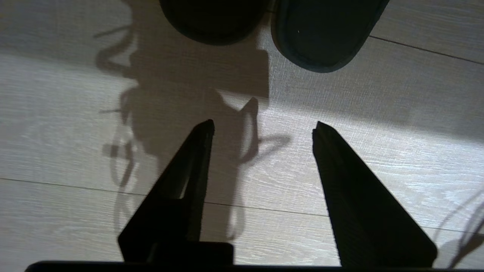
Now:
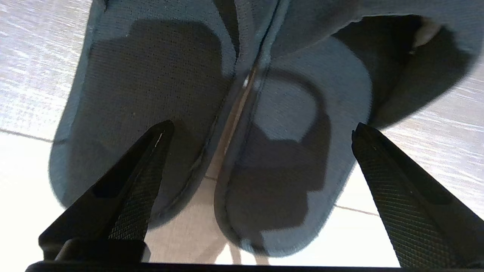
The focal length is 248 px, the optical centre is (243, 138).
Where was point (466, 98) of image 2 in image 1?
out of view
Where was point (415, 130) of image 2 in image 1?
out of view
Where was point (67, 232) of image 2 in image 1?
on the gripper
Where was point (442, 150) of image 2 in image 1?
out of view
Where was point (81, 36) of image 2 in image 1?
out of view
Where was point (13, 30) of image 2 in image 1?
out of view
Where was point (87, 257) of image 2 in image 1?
on the gripper
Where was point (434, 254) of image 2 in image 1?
on the gripper
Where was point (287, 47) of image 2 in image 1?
out of view
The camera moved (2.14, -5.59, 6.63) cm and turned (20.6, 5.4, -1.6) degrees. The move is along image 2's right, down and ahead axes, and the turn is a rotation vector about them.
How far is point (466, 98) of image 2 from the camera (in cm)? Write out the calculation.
In image 1: out of view, so can't triangulate
Estimated depth: about 18.1 cm
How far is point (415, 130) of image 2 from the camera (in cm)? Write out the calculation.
In image 1: out of view, so can't triangulate
Estimated depth: about 17.6 cm
